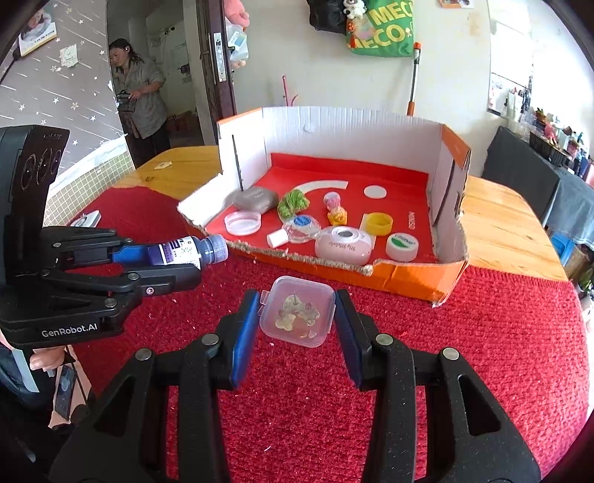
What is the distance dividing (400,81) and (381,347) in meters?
1.327

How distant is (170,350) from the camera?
6.06 inches

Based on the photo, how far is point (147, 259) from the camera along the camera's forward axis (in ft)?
0.463

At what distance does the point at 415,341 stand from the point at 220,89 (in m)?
1.056

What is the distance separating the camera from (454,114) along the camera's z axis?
888mm

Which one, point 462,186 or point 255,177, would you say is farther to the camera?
point 255,177

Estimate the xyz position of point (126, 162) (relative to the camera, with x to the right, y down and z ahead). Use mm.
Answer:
(-872, -381, 902)

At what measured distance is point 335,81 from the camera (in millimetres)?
1074

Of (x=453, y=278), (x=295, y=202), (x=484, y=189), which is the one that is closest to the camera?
(x=453, y=278)

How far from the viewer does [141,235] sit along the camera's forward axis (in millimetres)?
276

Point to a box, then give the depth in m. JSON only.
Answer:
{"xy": [353, 126], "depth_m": 0.297}

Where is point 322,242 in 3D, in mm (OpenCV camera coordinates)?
(24, 5, 199)

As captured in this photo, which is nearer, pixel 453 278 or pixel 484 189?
pixel 453 278

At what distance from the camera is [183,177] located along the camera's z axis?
42.3cm

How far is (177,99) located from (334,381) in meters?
5.111

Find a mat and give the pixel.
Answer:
(463, 352)

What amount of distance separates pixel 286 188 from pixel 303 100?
3.861 ft

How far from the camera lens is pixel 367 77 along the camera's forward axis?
3.228ft

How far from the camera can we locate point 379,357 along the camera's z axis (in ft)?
0.217
